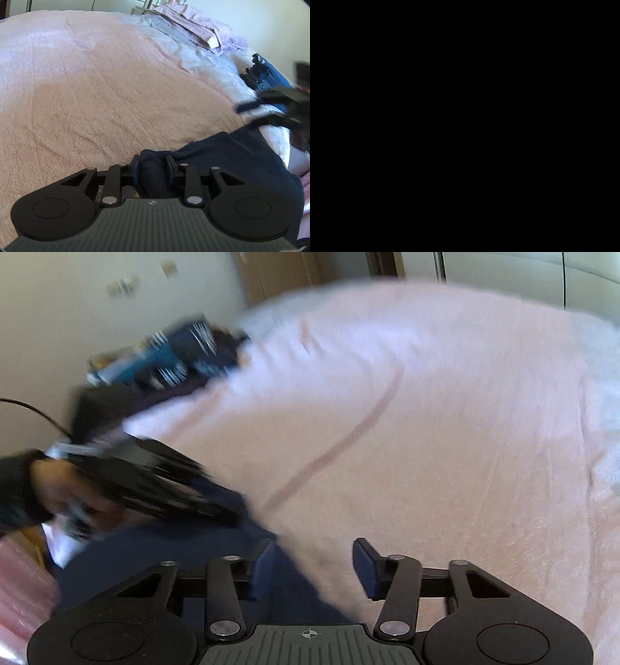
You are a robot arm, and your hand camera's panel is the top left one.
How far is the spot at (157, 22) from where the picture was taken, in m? ~0.906 meters
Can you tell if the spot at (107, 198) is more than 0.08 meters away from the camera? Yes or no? No
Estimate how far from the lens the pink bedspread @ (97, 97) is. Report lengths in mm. ~208 millimeters
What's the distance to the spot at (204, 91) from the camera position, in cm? ~33.9 centimeters
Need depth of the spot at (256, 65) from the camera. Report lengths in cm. ~62.5 centimeters
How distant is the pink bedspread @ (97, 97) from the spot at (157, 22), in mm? ~1035 millimeters
